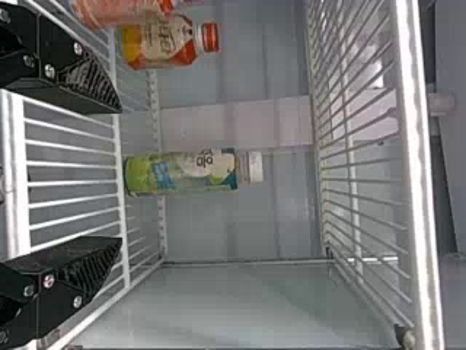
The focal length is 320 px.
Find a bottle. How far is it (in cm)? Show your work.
Position in the image: (163, 44)
Edge pixels: (122, 44), (219, 38)
Span in the image = √((219 - 122)² + (44 - 38)²) = 97 px
Actual span ≈ 13.0 cm
Distance = focal length · actual span / span in the image = 320 · 13.0 / 97 = 42.9 cm
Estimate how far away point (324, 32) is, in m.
0.45
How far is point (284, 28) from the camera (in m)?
0.55
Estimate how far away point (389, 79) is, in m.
0.52
